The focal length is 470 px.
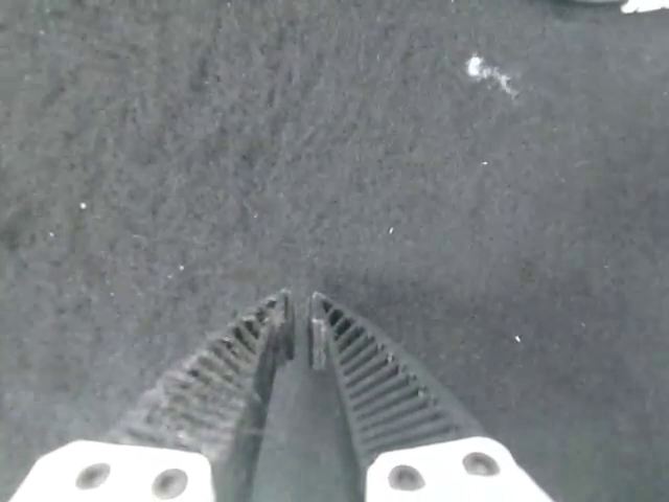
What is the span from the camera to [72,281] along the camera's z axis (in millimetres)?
136

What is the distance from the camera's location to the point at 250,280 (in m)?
0.137

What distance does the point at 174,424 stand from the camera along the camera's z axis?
0.274ft

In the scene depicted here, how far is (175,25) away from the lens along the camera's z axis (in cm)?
13.9

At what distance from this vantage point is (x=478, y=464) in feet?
0.253

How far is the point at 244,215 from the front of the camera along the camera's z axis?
13.7 centimetres

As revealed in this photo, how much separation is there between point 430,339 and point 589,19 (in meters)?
0.105

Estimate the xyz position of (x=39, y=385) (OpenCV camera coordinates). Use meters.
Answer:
(-0.082, 0.040, 0.135)

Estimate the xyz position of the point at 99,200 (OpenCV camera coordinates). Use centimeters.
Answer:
(-6.6, -1.3, 13.7)

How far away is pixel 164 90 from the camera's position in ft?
0.454

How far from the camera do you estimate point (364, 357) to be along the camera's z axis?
105 mm

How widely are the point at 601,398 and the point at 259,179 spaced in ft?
0.383

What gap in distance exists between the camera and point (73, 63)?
0.456 ft

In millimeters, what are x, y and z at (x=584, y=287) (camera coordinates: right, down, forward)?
(74, 12, 137)

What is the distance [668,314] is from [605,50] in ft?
0.256

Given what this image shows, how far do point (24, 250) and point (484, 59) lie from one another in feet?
0.470

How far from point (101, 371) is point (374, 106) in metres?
0.109

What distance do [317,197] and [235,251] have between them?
0.093 feet
